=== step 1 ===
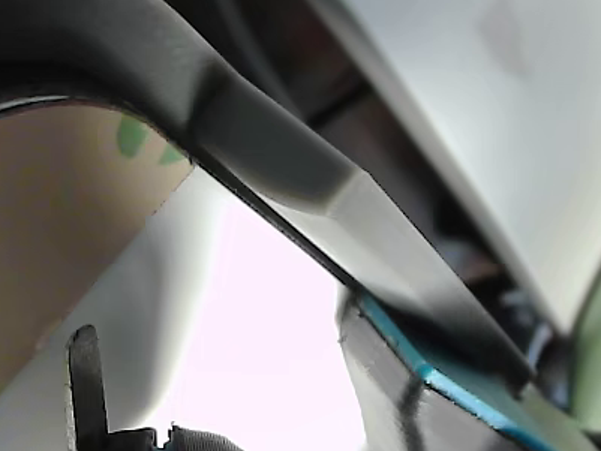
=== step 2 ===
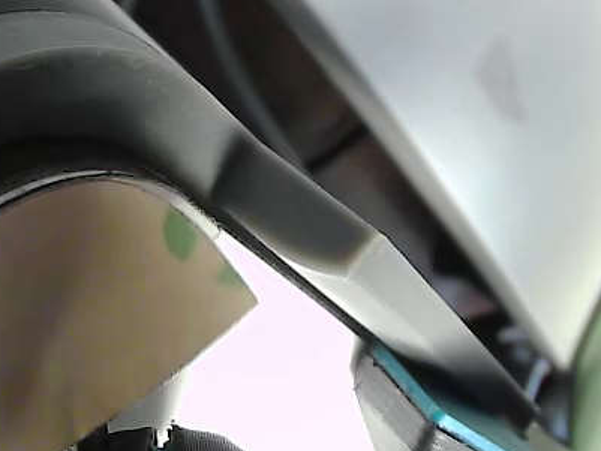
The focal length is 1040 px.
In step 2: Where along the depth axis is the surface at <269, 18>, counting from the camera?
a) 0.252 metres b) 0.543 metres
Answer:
a
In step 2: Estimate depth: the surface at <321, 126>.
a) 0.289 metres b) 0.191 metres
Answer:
a
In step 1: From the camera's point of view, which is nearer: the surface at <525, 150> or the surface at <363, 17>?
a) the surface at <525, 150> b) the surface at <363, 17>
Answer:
b
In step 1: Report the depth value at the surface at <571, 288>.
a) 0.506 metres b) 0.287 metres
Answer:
a
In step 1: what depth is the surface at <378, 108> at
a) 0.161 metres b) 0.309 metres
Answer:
b
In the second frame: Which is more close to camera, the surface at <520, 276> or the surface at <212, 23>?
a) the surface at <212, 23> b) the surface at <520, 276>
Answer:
a
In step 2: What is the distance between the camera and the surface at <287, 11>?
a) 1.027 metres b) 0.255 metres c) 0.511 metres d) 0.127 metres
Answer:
b
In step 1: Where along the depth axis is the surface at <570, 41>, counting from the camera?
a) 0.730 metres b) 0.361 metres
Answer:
b
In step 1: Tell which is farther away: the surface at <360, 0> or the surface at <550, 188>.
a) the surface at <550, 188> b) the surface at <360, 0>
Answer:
a
